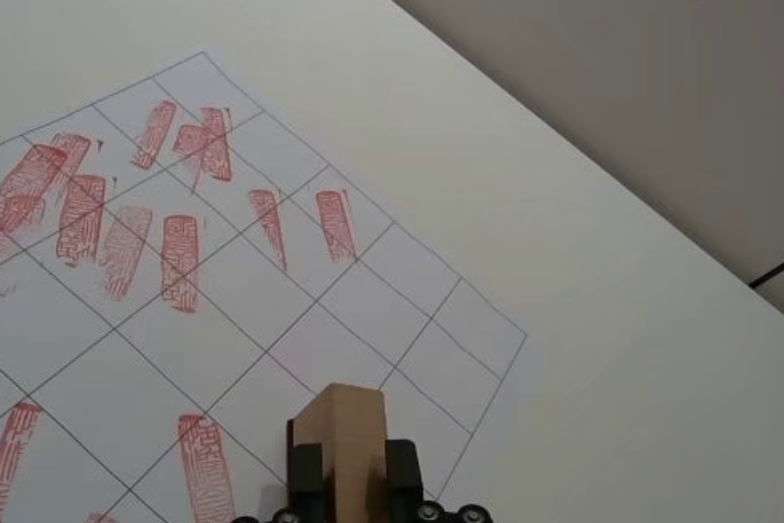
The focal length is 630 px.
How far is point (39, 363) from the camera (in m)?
0.190
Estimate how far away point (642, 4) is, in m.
0.355
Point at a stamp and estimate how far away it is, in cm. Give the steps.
Pixel: (207, 478)
Edge pixels: (187, 487), (230, 479)
Apparent size = √((230 - 187)² + (487 - 479)²) = 44 px
Real size ≈ 1.3 cm
Distance from the camera = focal length · real size / apparent size = 630 · 1.3 / 44 = 18.6 cm
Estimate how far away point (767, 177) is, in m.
0.378
